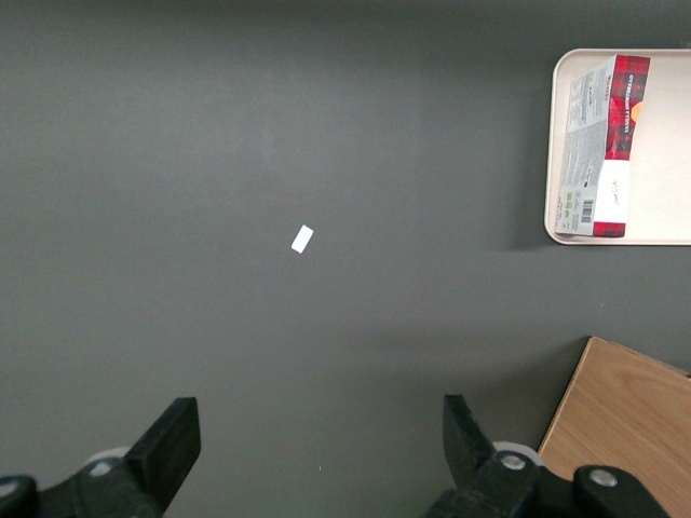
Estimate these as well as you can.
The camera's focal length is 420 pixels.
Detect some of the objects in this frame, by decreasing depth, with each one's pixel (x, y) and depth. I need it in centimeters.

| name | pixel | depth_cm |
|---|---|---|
| small white rectangle | [305, 233] | 59.9 |
| beige plastic tray | [660, 214] | 59.7 |
| small white rectangle | [611, 205] | 49.4 |
| red and white package | [605, 103] | 49.2 |

